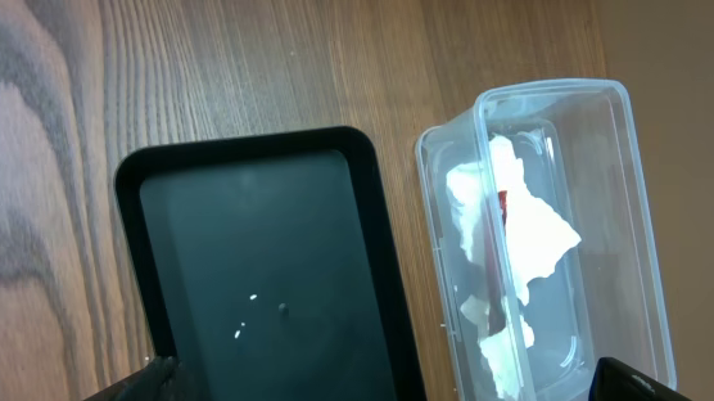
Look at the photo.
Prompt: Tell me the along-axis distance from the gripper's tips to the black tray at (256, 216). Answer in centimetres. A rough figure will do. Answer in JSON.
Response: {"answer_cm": 24}

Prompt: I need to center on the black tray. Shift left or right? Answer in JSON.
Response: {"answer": "left"}

